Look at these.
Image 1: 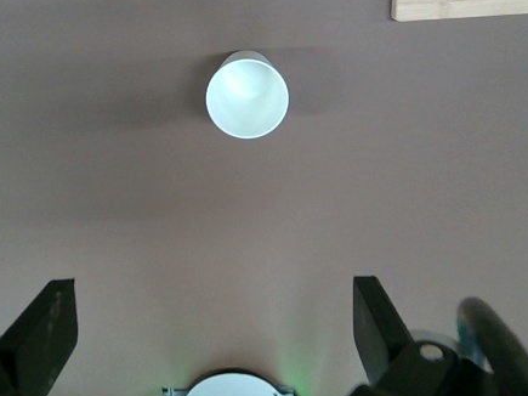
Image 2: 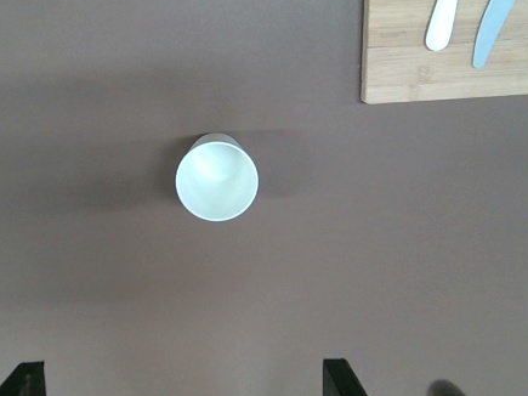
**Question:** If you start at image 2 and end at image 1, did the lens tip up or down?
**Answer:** Down

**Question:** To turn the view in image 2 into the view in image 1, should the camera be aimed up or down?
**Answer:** Down

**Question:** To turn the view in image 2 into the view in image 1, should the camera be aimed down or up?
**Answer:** Down

